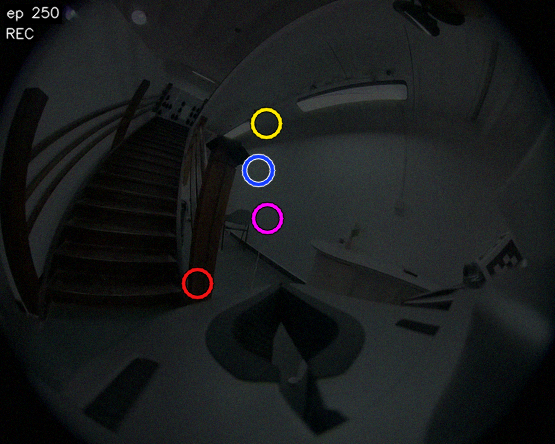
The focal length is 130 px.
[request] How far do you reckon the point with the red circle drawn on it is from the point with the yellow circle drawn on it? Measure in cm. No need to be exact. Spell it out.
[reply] two hundred ninety-nine centimetres
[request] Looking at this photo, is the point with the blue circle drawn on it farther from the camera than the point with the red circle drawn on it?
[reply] yes
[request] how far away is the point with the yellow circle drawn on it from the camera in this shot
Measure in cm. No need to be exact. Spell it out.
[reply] two hundred thirty-eight centimetres
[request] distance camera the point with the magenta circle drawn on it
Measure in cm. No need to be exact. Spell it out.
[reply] two hundred twenty-nine centimetres
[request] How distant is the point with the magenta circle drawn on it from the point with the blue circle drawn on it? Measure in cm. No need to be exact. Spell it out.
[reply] one hundred eleven centimetres
